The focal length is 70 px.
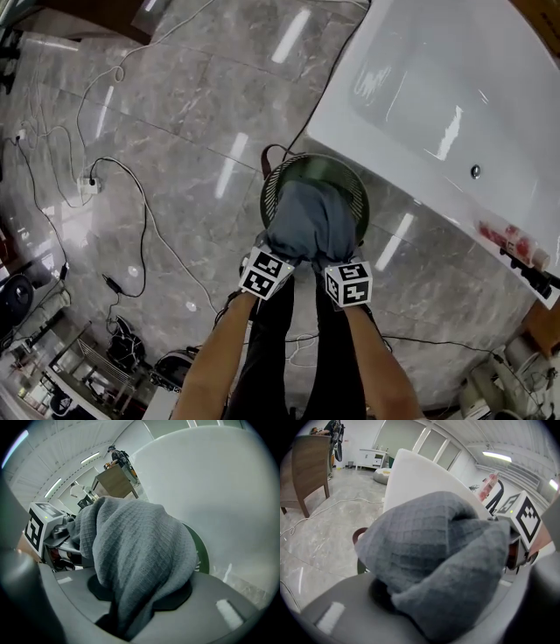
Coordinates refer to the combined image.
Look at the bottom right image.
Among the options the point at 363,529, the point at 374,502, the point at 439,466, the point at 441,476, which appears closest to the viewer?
the point at 439,466

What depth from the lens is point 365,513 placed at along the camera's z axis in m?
0.61

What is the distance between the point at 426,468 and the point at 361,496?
1.03m

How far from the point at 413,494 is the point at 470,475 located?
4660 millimetres

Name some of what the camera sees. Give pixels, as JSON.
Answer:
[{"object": "cloth", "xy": [436, 560]}, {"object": "wooden cabinet", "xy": [305, 466]}]

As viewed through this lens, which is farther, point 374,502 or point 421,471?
point 374,502

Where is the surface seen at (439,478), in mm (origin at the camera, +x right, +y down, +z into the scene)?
(61, -168, 183)

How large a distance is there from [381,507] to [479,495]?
0.92 meters

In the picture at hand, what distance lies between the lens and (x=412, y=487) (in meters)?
0.20

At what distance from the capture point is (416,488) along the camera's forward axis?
0.20 m

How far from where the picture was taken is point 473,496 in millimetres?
243

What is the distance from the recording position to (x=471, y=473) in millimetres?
2509

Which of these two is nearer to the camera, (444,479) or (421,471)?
(421,471)

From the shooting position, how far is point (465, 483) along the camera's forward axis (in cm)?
294.4

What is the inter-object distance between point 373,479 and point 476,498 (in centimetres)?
201.8

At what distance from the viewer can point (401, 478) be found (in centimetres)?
17.0

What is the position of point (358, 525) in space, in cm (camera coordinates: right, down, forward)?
(-52.2, -5.0, 49.6)
